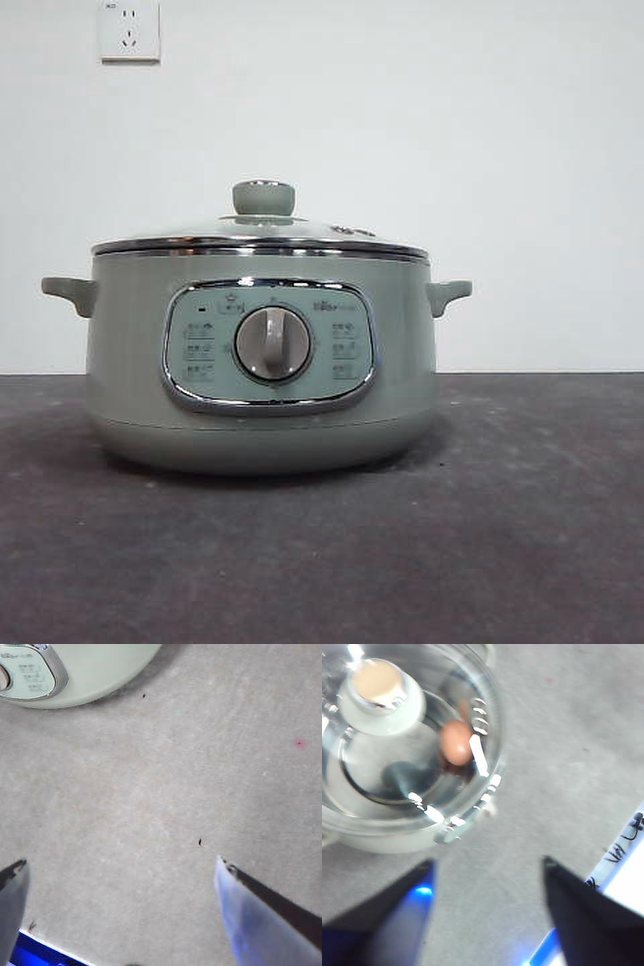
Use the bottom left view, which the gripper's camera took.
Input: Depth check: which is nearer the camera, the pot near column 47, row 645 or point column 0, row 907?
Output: point column 0, row 907
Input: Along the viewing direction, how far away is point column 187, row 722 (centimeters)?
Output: 37.9 centimeters
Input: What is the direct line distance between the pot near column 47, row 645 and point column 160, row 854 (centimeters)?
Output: 19.7 centimeters
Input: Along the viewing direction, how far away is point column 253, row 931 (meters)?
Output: 0.108 meters
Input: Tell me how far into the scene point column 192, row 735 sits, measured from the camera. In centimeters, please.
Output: 37.4 centimeters
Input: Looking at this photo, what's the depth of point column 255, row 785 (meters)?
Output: 0.352 meters
